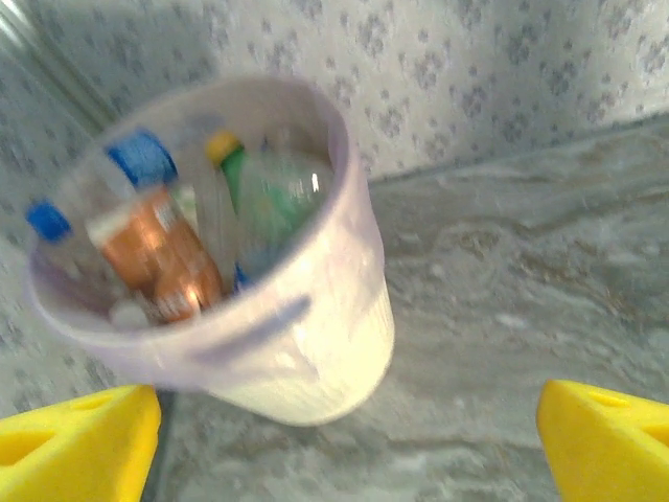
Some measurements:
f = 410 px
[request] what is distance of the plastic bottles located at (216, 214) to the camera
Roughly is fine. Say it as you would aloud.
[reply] Thirty-four centimetres
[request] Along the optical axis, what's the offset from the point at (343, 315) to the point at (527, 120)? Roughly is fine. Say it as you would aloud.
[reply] Thirty centimetres
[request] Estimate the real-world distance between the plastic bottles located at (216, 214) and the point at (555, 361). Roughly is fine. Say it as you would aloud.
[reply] Thirty-eight centimetres
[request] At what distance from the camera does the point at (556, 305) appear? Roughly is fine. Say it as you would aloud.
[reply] Forty-eight centimetres
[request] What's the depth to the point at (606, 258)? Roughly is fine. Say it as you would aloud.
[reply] Forty-nine centimetres
